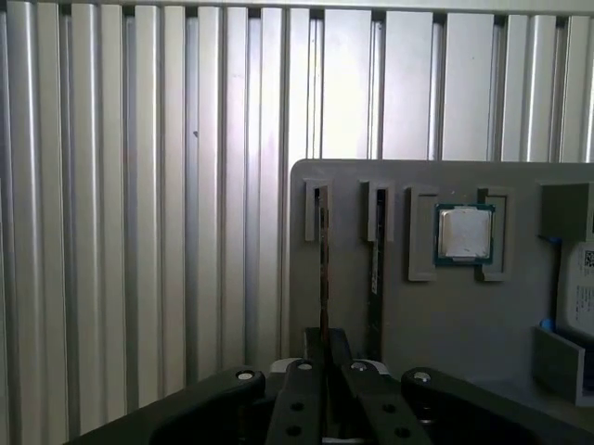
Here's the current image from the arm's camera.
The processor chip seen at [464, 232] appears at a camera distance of 0.22 m.
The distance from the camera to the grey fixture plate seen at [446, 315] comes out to 0.24 m.
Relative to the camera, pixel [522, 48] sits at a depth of 0.23 m.
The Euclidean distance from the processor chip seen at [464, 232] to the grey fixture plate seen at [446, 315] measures 0.06 m.
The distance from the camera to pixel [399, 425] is 0.08 m.
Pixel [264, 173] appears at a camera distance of 0.24 m.
